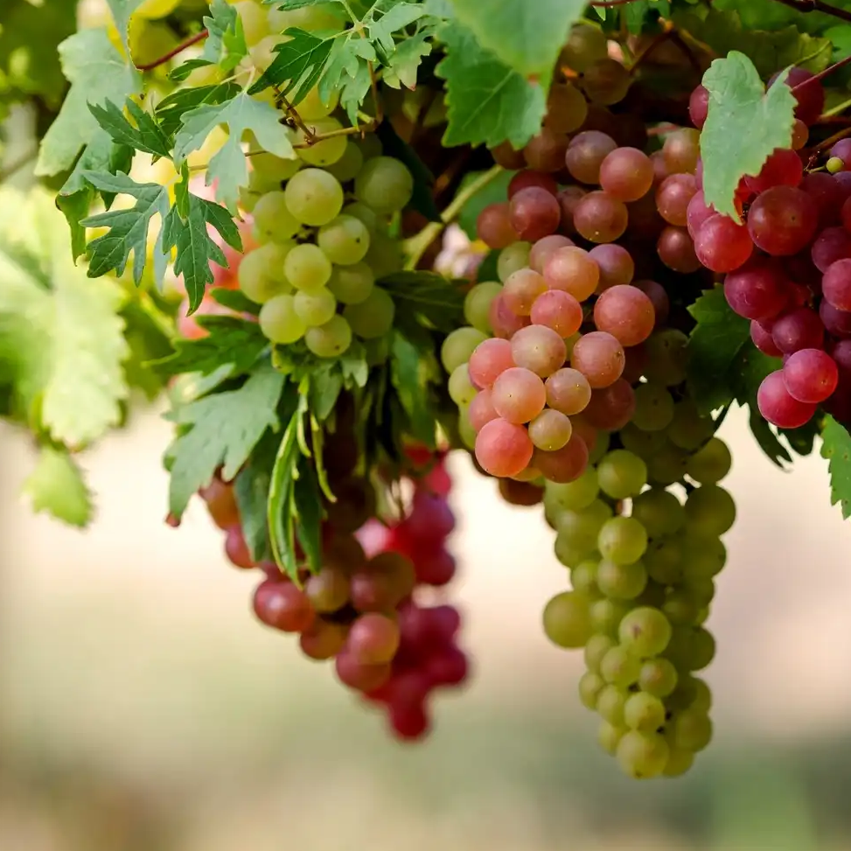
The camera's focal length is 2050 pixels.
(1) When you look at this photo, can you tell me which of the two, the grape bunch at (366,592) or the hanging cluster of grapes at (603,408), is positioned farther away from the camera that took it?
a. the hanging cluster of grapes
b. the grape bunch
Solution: b.
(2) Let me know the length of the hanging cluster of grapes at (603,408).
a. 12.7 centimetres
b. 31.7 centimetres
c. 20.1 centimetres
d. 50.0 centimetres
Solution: c.
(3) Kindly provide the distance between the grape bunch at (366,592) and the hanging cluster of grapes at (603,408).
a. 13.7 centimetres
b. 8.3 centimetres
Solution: a.
